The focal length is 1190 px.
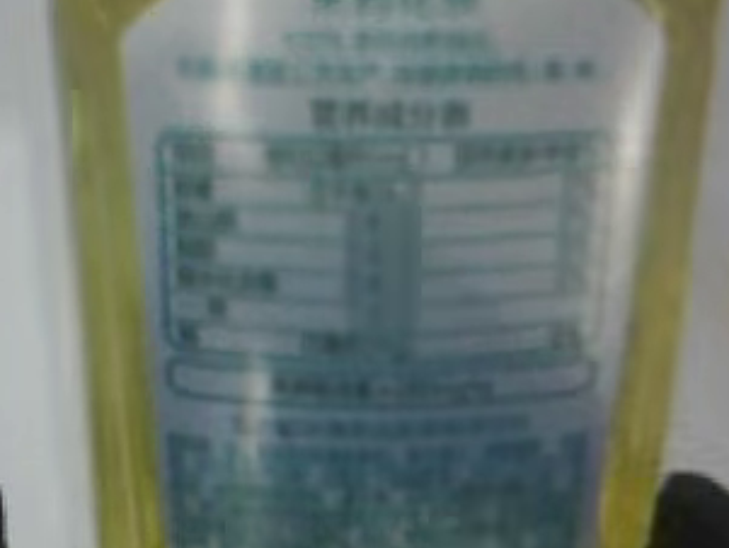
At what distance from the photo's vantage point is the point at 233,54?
0.298 feet

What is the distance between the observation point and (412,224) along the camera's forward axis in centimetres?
9.6

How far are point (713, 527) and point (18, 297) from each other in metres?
0.099

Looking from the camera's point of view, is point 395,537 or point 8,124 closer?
point 395,537

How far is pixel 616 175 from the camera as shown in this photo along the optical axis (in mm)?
97

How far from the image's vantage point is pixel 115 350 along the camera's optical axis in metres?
0.106

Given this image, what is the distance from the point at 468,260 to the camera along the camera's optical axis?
9.8 cm

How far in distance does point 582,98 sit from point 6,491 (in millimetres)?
119

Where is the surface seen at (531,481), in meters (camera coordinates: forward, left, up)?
(0.108, -0.015, -0.019)

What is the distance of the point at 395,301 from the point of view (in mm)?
99

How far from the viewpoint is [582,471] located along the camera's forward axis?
0.110 metres

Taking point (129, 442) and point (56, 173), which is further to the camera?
point (56, 173)

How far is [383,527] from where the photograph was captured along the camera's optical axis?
10.8cm

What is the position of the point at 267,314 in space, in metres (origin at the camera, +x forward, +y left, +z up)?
(0.099, 0.008, -0.003)

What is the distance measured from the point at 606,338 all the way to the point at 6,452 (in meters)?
0.104

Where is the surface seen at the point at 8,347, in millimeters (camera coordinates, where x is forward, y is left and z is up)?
(167, 51, -10)

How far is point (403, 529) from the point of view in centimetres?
10.8

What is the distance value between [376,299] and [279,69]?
0.82 inches

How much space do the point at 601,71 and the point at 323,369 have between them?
0.033m

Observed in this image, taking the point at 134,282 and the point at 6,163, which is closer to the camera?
the point at 134,282

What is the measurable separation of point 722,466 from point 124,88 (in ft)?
0.409
